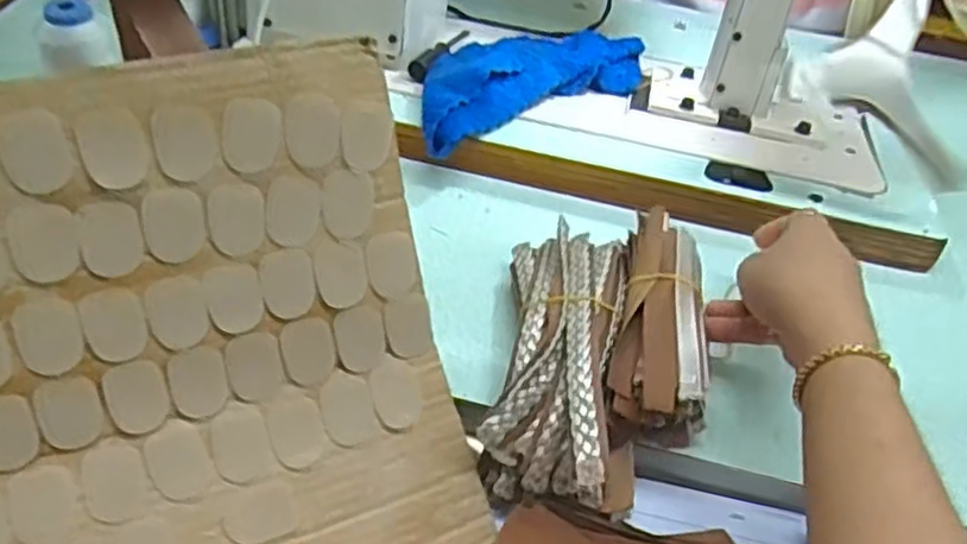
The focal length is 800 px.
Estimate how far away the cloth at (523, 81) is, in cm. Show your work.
Opposite edges: (421, 119), (643, 42)
True span: about 18.6 cm
Apparent span = sqrt((643 - 421)^2 + (119 - 42)^2) = 235 px
Depth = focal length * true span / apparent span = 800 * 18.6 / 235 = 63.3 cm
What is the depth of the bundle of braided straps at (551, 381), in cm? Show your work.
Opposite edges: (562, 217), (534, 494)
True span: about 15.8 cm
Apparent span = sqrt((562 - 534)^2 + (494 - 217)^2) = 278 px
Depth = focal length * true span / apparent span = 800 * 15.8 / 278 = 45.5 cm
